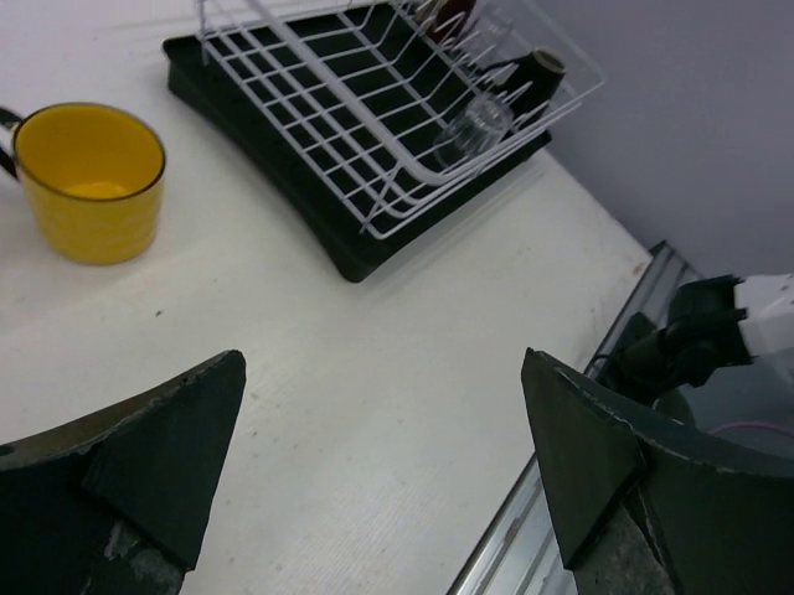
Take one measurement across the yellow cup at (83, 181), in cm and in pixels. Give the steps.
Actual size ≈ 11.2 cm
Edge pixels: (83, 103), (83, 262)
Size in the image = 262 - 103 = 159 px
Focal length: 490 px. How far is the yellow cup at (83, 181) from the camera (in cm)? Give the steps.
Depth = focal length × actual size / size in the image = 490 × 11.2 / 159 = 34.5 cm
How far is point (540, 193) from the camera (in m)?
0.69
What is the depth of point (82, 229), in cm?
32.7
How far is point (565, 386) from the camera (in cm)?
11.2
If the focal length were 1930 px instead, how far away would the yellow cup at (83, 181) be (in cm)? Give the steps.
Depth = focal length × actual size / size in the image = 1930 × 11.2 / 159 = 135.9 cm
